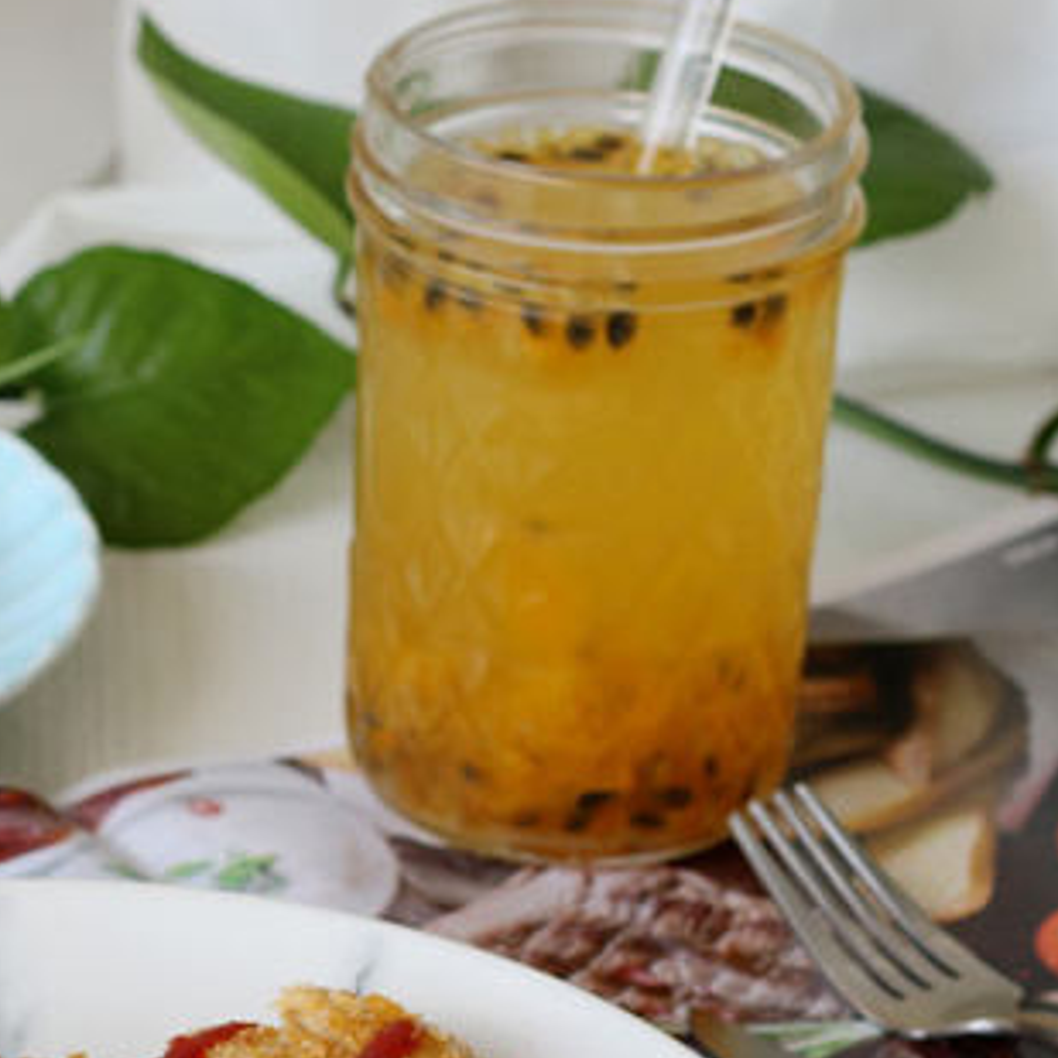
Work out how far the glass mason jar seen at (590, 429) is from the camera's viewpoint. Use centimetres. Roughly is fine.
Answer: 64 cm.
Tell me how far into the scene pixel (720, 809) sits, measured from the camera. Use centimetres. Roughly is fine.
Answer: 68 cm.
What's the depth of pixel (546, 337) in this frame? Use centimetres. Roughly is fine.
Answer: 63 cm.
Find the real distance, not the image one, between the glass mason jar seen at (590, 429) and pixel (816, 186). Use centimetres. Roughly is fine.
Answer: 5 cm.
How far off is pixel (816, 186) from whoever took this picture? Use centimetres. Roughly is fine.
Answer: 63 cm.
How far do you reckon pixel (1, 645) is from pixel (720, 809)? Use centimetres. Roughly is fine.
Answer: 12 cm.
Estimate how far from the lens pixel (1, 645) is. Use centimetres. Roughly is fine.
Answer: 72 cm.
